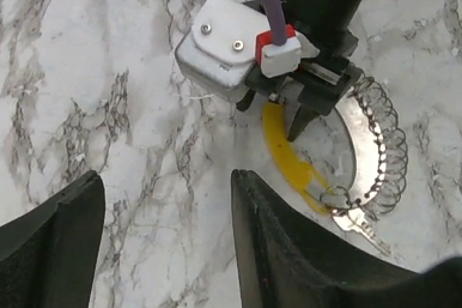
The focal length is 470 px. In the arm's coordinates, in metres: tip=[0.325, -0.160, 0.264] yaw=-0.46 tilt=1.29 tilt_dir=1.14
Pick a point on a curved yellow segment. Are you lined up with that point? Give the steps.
Curved yellow segment: pixel (298, 170)
Spot straight below the gripper: (216, 268)
Error right in the picture ≈ 0.072 m
Error up in the picture ≈ 0.076 m
Picture right, in the arm's axes = (cos(yaw), sin(yaw)) = (cos(-0.46), sin(-0.46)) = (0.896, -0.444)
Picture up, in the arm's axes = (-sin(yaw), cos(yaw)) = (0.444, 0.896)
Move = error right × picture right + error up × picture up = 0.072 × (0.896, -0.444) + 0.076 × (0.444, 0.896) = (0.098, 0.036) m
New position = tip + move = (0.325, -0.160) + (0.098, 0.036) = (0.423, -0.124) m
Distance to move = √(0.098² + 0.036²) = 0.104 m
Lined up (within 0.02 m)? 0.104 ≥ 0.02, so no
